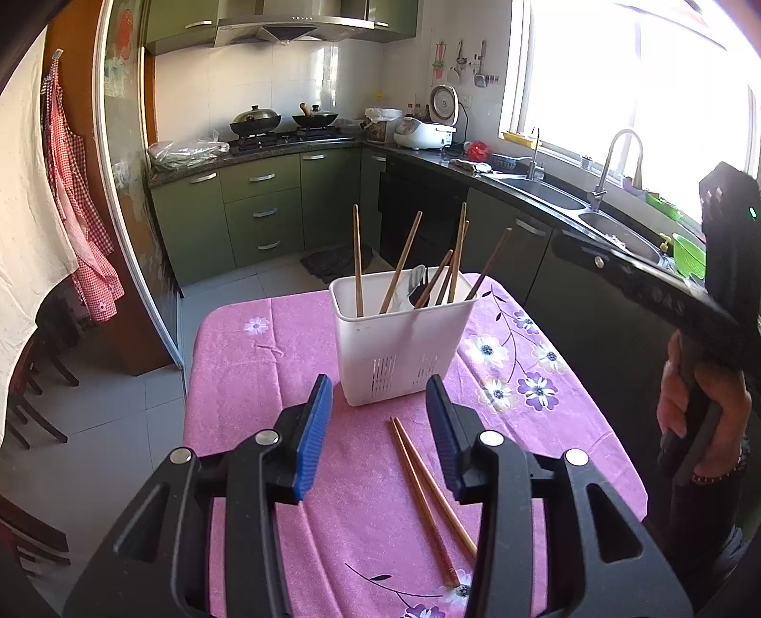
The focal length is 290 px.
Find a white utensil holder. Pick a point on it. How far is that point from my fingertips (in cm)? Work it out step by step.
Where the fingertips would meet: pixel (377, 387), depth ≈ 13.1 cm
White utensil holder: pixel (389, 355), depth ≈ 30.0 cm
Forward = object depth − fingertip depth = 30.0 − 13.1 = 16.9 cm
Right of the fingertips ≈ 1.3 cm
Down from the fingertips ≈ 1.1 cm
Distance = √(forward² + right² + down²) = √(16.9² + 1.3² + 1.1²) = 17.0 cm
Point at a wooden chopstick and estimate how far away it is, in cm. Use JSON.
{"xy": [413, 453], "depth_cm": 31.2}
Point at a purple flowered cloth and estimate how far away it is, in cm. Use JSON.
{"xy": [357, 552], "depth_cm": 22.0}
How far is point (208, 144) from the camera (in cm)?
125.6
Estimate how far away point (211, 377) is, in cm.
37.1
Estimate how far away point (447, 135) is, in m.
1.394
